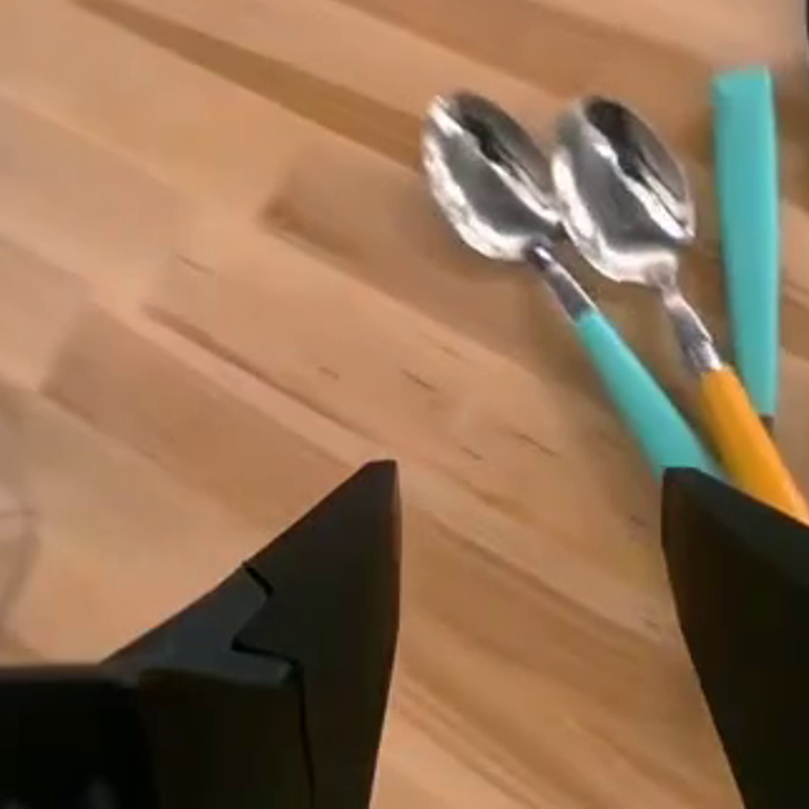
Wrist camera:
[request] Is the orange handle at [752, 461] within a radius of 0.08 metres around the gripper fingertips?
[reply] no
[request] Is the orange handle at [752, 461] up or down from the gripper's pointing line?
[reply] down
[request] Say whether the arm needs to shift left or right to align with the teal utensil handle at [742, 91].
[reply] right
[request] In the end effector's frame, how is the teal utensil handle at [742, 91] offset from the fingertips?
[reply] right: 0.071 metres; up: 0.044 metres; forward: 0.165 metres
